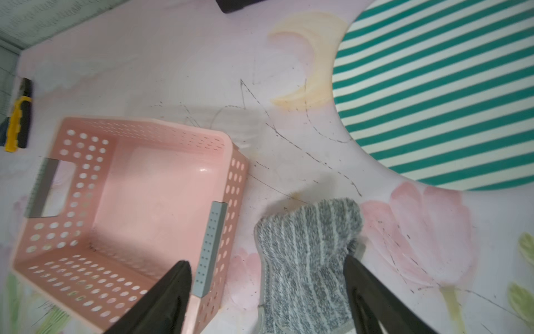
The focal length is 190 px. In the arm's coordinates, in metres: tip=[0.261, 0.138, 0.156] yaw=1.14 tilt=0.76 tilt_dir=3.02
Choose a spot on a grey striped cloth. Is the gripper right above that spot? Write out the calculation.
Grey striped cloth: at (309, 245)
Where the gripper would land: (292, 244)
Offset right in the image ≈ 0.017 m
Offset up in the image ≈ 0.000 m
Image right, in the arm's axes = (cos(yaw), sin(yaw)) = (cos(1.14), sin(1.14)) = (0.418, 0.909)
Image up, in the arm's axes = (-sin(yaw), cos(yaw)) = (-0.909, 0.418)
Move = offset right × image right + offset up × image up = 0.017 × (0.418, 0.909) + 0.000 × (-0.909, 0.418) = (0.007, 0.015) m
New position = tip + move = (0.261, 0.138) + (0.007, 0.015) = (0.268, 0.153) m
Length of the move = √(0.007² + 0.015²) = 0.017 m
Lined up (within 0.02 m)? 0.017 < 0.02, so yes
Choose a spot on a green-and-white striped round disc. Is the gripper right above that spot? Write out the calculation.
Green-and-white striped round disc: at (433, 95)
Where the gripper would land: (292, 244)
Offset right in the image ≈ 0.163 m
Offset up in the image ≈ 0.155 m
Image right, in the arm's axes = (cos(yaw), sin(yaw)) = (cos(1.14), sin(1.14)) = (0.418, 0.909)
Image up, in the arm's axes = (-sin(yaw), cos(yaw)) = (-0.909, 0.418)
Move = offset right × image right + offset up × image up = 0.163 × (0.418, 0.909) + 0.155 × (-0.909, 0.418) = (-0.073, 0.213) m
New position = tip + move = (0.261, 0.138) + (-0.073, 0.213) = (0.188, 0.351) m
Length of the move = √((-0.073)² + 0.213²) = 0.225 m
Lined up (within 0.02 m)? 0.225 ≥ 0.02, so no
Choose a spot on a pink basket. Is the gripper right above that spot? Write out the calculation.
Pink basket: at (173, 127)
Where the gripper would land: (292, 244)
Offset right in the image ≈ -0.128 m
Offset up in the image ≈ 0.116 m
Image right, in the arm's axes = (cos(yaw), sin(yaw)) = (cos(1.14), sin(1.14)) = (0.418, 0.909)
Image up, in the arm's axes = (-sin(yaw), cos(yaw)) = (-0.909, 0.418)
Move = offset right × image right + offset up × image up = -0.128 × (0.418, 0.909) + 0.116 × (-0.909, 0.418) = (-0.159, -0.068) m
New position = tip + move = (0.261, 0.138) + (-0.159, -0.068) = (0.102, 0.070) m
Length of the move = √((-0.159)² + (-0.068)²) = 0.173 m
Lined up (within 0.02 m)? 0.173 ≥ 0.02, so no
